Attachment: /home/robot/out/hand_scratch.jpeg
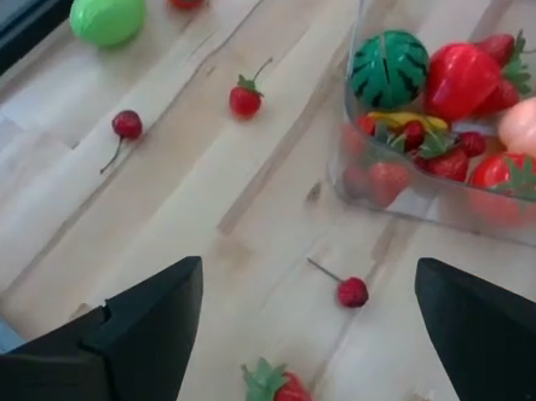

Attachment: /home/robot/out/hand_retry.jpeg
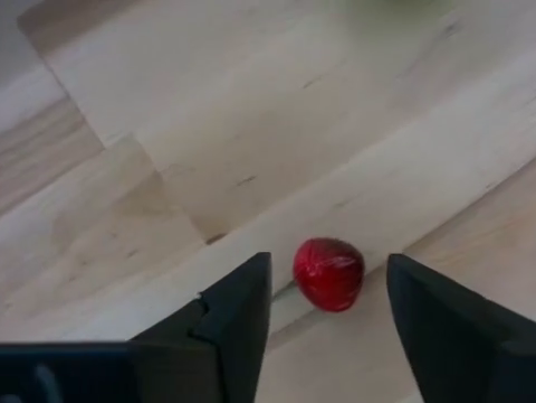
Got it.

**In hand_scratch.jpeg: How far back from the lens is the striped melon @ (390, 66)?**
Estimated at 29.0 cm.

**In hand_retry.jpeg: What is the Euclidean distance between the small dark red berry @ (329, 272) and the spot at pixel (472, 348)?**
They're about 5.4 cm apart.

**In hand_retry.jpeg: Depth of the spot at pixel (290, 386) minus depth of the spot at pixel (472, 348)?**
Looks like 6.9 cm.

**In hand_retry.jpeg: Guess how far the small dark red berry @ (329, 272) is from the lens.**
I'd say 11.2 cm.

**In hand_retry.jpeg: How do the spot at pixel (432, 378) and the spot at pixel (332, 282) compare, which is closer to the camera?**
That's the spot at pixel (432, 378).

